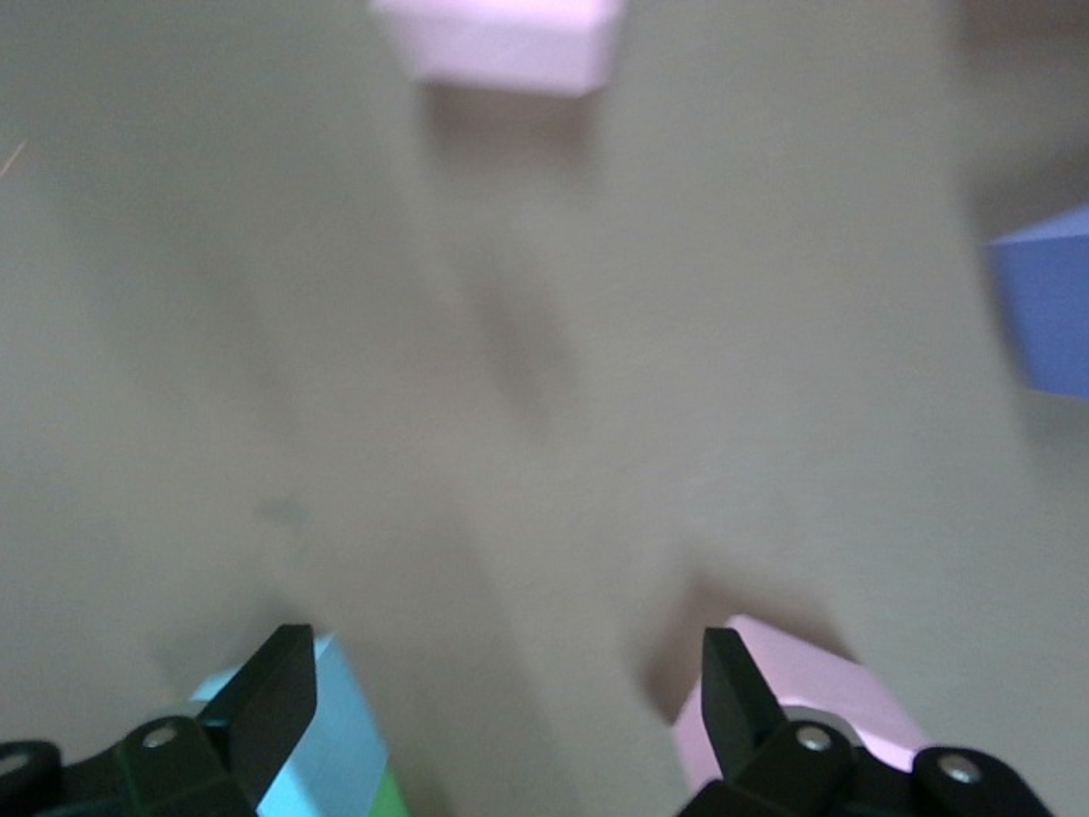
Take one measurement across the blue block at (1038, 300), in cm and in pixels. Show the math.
True size ≈ 6.1 cm
Endpoints: (1038, 225), (1038, 388)
Size in the image = 388 - 225 = 163 px
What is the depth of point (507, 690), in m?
0.28
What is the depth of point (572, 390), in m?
0.26
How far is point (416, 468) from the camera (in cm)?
26.1
